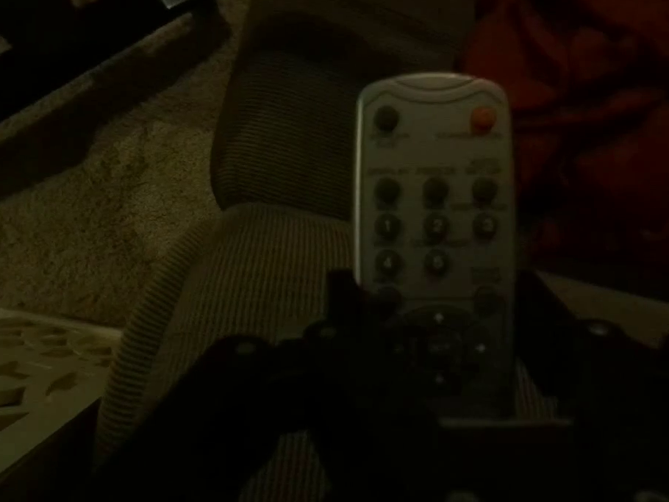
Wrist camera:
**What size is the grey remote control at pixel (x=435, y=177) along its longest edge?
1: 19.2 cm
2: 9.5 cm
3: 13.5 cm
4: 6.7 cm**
2

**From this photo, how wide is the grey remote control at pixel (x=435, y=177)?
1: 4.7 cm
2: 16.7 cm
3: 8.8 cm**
1

